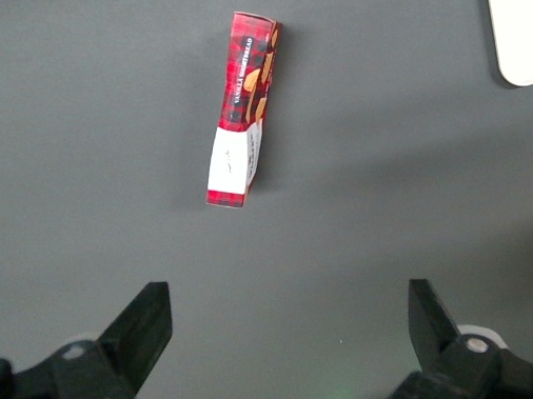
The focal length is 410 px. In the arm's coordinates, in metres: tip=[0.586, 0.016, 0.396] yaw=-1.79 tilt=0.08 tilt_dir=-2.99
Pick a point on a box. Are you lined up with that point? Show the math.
Box: pixel (242, 124)
Going straight down, the gripper lands at: (296, 120)
Gap right in the picture ≈ -0.063 m
Gap up in the picture ≈ 0.005 m
Picture right, in the arm's axes = (cos(yaw), sin(yaw)) = (cos(-1.79), sin(-1.79)) = (-0.217, -0.976)
Picture up, in the arm's axes = (-sin(yaw), cos(yaw)) = (0.976, -0.217)
Move = gap right × picture right + gap up × picture up = -0.063 × (-0.217, -0.976) + 0.005 × (0.976, -0.217) = (0.019, 0.060) m
Goal = tip + move = (0.586, 0.016) + (0.019, 0.060) = (0.605, 0.076) m
Distance to move = √(0.019² + 0.060²) = 0.063 m
Lined up (within 0.02 m)? 0.063 ≥ 0.02, so no
